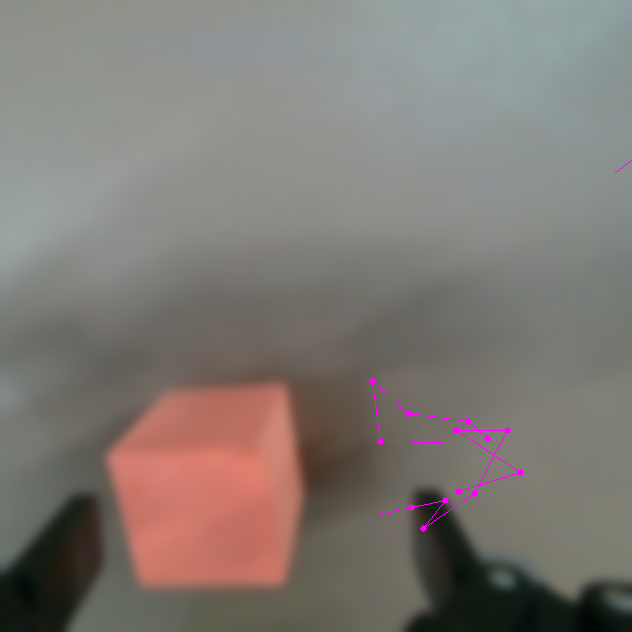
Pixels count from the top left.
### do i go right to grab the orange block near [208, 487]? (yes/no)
No.

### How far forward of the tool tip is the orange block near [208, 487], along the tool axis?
The orange block near [208, 487]: 3 cm.

